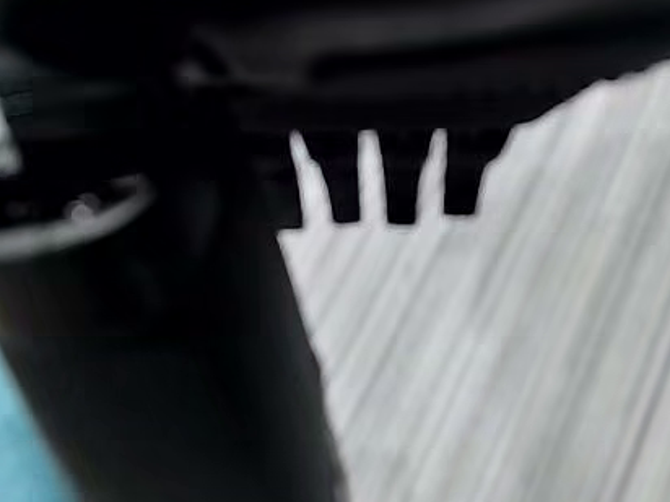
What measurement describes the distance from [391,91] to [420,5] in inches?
0.56

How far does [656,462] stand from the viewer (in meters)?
0.492

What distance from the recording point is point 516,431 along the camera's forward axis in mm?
554

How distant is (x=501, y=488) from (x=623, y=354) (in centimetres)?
20.4

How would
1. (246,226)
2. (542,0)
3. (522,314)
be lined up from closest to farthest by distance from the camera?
(542,0) → (246,226) → (522,314)

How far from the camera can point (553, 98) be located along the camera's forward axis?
6.7 centimetres

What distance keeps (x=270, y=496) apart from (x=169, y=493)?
0.015m

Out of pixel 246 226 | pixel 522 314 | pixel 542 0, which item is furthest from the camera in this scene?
pixel 522 314

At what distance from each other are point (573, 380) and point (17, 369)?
0.589m

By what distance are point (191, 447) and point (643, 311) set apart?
0.602 m

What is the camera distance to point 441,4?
49 mm

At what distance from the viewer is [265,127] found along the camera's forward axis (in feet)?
0.259

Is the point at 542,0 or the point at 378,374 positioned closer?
the point at 542,0

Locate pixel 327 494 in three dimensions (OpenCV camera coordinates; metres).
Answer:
(-0.001, 0.043, 0.091)

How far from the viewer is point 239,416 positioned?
73mm

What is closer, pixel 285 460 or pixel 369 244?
pixel 285 460

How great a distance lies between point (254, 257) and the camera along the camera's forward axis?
0.071 meters

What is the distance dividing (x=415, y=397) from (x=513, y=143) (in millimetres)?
369

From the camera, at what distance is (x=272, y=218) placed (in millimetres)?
76

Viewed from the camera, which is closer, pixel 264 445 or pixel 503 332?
pixel 264 445

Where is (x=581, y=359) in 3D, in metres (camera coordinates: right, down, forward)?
(0.287, 0.127, 0.549)

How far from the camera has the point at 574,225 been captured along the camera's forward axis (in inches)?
23.44

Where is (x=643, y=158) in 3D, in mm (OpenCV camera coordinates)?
(398, -119, 585)
